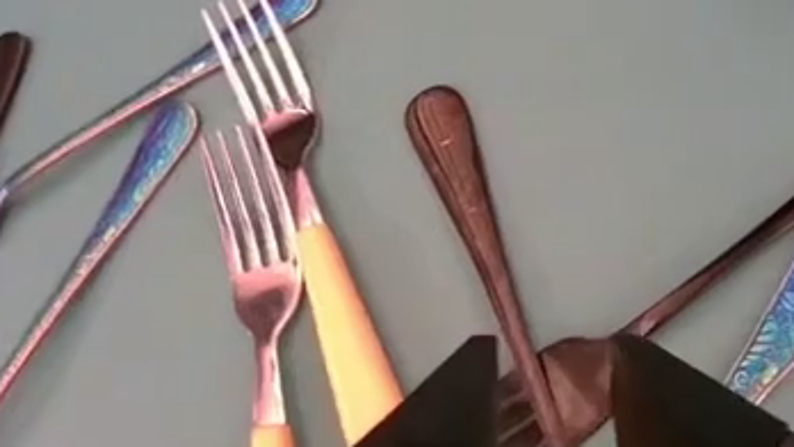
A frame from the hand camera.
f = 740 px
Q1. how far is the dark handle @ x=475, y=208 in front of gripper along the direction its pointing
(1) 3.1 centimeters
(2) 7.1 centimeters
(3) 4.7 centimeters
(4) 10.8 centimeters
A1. 4

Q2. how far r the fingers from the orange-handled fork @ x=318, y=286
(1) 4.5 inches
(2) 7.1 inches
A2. 1

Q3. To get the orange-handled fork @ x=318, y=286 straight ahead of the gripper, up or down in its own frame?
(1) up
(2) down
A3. 2

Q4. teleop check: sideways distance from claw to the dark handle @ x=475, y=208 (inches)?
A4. 0.5 inches left

